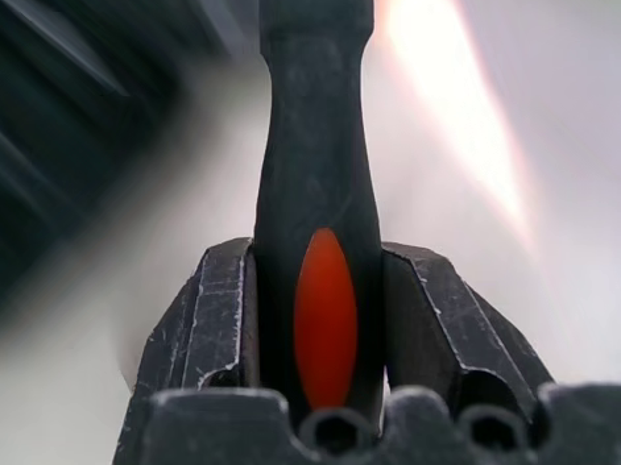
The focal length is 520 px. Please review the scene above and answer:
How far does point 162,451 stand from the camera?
55mm

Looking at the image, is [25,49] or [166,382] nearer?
[166,382]

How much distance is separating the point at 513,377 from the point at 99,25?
18.7 cm

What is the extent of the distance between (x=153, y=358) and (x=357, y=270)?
3.7cm

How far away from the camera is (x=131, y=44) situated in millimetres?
193

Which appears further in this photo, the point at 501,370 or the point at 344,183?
the point at 344,183

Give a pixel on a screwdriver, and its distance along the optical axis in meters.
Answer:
(314,204), 0.087 meters

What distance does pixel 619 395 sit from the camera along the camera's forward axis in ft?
0.203

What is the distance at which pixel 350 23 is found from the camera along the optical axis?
0.092 metres

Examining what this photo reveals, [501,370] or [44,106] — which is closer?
[501,370]

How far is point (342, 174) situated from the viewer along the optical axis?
8.8cm

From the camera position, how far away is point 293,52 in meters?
0.091

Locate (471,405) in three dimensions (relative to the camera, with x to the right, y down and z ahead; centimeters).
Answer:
(1.9, 2.1, 6.4)

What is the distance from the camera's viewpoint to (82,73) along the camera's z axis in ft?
0.602

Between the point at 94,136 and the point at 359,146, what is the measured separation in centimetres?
12.8

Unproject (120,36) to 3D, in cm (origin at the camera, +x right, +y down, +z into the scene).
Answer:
(-7.1, -7.4, 19.2)

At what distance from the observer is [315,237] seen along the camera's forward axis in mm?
86

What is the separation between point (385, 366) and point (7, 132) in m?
0.153
